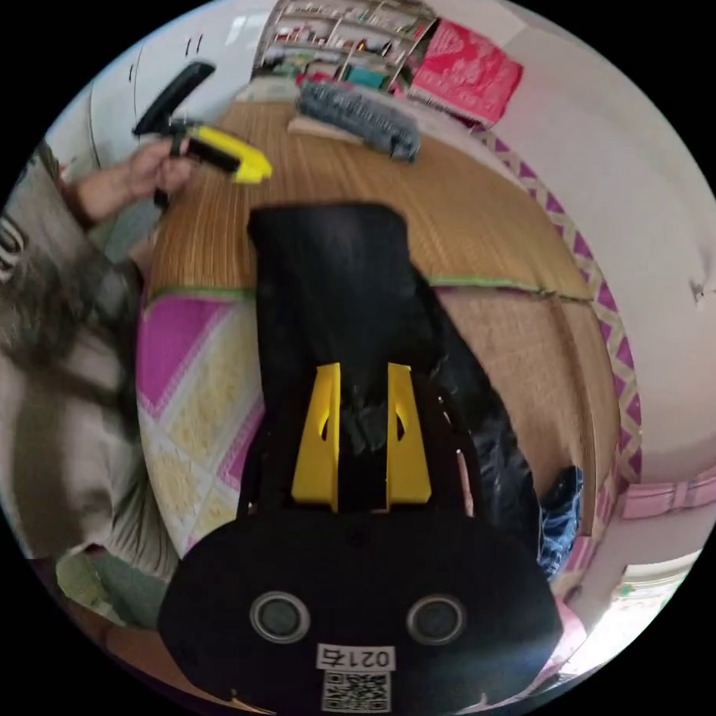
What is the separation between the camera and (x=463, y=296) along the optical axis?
39.9 cm

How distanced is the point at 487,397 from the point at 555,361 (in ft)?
1.321

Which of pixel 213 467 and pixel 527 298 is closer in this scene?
pixel 213 467

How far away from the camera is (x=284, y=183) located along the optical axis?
333 mm

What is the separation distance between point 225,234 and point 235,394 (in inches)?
9.29

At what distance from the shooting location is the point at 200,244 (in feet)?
0.829

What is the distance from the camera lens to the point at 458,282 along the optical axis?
15.84 inches

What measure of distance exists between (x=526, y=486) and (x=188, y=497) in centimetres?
52.8

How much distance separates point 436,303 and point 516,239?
618 mm

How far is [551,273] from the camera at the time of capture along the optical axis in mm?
675

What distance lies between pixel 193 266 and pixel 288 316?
165mm

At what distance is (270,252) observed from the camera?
0.860 ft

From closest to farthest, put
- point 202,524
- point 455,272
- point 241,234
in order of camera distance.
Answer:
point 202,524, point 241,234, point 455,272

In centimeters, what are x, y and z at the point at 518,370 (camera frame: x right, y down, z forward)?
(35.0, 2.3, 40.7)

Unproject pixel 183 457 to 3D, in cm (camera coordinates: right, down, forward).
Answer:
(-21.1, 11.5, 20.1)

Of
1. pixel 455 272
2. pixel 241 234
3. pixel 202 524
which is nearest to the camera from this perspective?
pixel 202 524

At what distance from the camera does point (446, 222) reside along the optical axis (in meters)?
0.460

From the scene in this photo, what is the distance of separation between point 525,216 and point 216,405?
1.411m

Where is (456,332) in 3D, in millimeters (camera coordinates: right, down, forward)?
(167, -45, 354)

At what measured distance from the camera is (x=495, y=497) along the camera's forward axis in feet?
0.906

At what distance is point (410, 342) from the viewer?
1.025ft

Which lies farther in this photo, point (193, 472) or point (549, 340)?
point (549, 340)

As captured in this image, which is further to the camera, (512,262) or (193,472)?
(512,262)
